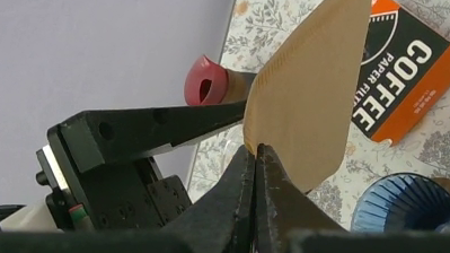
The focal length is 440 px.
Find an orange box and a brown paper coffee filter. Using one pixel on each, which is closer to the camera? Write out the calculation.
Orange box: at (411, 64), depth ≈ 46.1 cm
Brown paper coffee filter: at (298, 110), depth ≈ 17.8 cm
Compare the depths: 17.8 < 46.1
Closer: brown paper coffee filter
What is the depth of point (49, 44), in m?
0.72
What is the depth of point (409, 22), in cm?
47.2
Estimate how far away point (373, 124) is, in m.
0.48
